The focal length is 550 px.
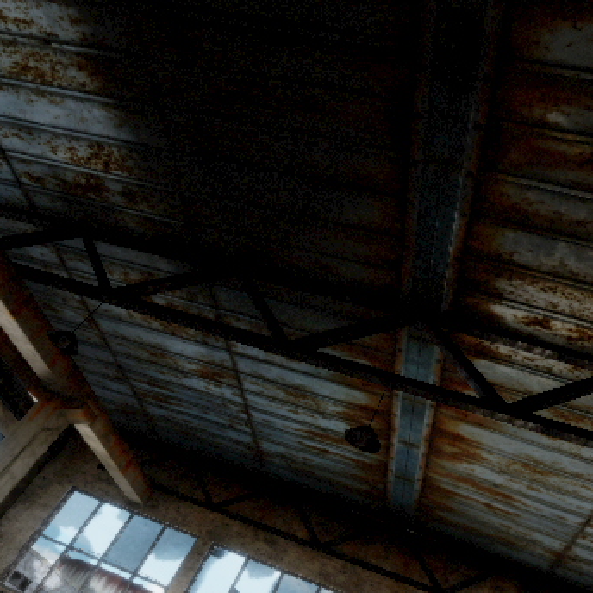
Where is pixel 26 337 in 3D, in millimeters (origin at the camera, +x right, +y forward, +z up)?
(-4249, 9485, -743)

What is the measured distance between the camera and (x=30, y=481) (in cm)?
1434

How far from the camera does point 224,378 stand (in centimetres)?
1136

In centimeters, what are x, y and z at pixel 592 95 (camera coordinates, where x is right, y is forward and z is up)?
(275, 517, 182)

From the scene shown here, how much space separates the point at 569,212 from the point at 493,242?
94 cm

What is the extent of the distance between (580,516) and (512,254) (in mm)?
5873

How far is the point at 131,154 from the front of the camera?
8.36 metres

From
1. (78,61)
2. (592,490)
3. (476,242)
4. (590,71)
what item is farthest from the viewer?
(592,490)

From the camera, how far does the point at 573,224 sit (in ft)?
19.6

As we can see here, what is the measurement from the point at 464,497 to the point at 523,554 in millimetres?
2246

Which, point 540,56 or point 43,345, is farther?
point 43,345

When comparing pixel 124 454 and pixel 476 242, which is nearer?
pixel 476 242

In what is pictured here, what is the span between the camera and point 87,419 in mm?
10541

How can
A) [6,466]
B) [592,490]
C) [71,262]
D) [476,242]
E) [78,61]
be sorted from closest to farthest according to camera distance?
[476,242], [78,61], [592,490], [6,466], [71,262]

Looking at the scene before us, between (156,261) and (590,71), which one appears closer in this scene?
(590,71)

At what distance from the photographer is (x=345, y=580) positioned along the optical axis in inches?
456

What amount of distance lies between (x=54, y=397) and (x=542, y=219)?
8860mm

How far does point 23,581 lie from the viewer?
6241cm

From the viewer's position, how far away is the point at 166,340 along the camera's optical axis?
11296 millimetres

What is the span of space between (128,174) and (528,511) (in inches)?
358

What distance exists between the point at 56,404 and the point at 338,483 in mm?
6176

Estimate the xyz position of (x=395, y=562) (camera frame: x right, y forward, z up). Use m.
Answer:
(2.27, 11.72, -6.14)

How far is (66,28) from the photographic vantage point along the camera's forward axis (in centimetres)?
749
